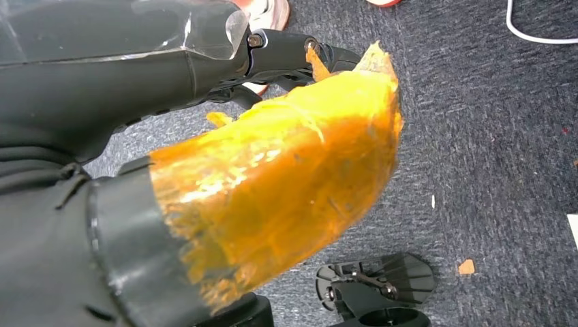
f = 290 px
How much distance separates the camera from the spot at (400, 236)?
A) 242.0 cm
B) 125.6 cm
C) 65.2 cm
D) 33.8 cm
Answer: C) 65.2 cm
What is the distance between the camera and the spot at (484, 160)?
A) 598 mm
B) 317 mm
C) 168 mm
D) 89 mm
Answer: A) 598 mm
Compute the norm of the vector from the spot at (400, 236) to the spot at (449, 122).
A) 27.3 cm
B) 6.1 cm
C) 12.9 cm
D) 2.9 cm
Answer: A) 27.3 cm
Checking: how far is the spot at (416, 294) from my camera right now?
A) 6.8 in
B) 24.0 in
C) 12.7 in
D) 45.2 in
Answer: B) 24.0 in
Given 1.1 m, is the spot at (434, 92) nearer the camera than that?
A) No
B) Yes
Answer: B) Yes
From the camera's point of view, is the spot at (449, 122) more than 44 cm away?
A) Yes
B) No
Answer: A) Yes
